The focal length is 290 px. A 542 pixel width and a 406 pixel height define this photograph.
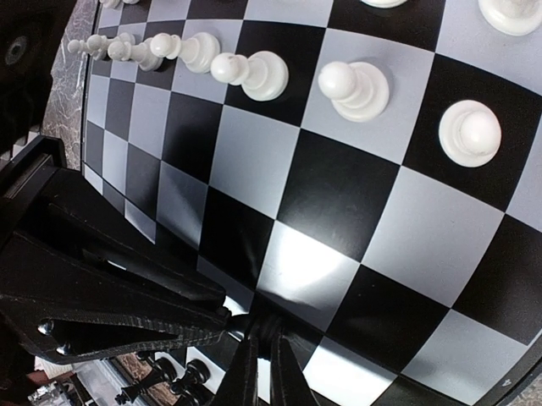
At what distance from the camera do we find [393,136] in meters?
0.070

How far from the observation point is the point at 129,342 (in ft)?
0.310

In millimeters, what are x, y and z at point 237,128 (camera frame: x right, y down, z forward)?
(-9, -26, 98)

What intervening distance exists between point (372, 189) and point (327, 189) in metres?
0.014

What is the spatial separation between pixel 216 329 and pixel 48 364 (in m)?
0.820

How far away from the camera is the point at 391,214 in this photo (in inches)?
2.94

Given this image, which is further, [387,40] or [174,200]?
[174,200]

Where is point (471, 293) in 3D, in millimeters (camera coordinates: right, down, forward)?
(58, 25, 64)

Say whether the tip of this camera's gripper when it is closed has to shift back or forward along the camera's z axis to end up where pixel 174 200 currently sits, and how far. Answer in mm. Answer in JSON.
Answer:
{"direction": "forward", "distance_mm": 33}

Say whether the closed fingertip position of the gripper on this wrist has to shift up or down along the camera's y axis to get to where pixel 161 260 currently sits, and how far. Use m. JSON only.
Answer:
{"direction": "up", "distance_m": 0.032}

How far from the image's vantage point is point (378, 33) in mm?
64

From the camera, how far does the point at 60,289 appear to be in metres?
0.067

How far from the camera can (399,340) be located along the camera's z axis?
80mm

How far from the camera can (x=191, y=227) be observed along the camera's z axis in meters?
0.123

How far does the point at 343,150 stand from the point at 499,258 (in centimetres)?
5.4

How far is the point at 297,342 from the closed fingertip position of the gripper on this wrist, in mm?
17

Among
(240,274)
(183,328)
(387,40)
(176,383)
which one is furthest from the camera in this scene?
(176,383)

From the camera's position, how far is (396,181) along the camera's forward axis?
72 mm

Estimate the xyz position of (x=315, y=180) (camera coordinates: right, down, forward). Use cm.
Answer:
(1.6, -0.7, 8.6)

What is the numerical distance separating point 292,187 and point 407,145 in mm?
38

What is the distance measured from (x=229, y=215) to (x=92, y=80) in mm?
140

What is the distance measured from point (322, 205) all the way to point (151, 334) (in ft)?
0.257

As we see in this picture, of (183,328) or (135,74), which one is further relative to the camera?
(135,74)

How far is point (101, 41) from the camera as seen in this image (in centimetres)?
11.0

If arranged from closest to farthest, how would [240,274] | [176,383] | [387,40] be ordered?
[387,40] < [240,274] < [176,383]

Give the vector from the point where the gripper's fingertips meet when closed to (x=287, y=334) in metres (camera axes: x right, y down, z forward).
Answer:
(0.009, -0.001, 0.012)

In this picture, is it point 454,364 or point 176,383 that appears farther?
point 176,383
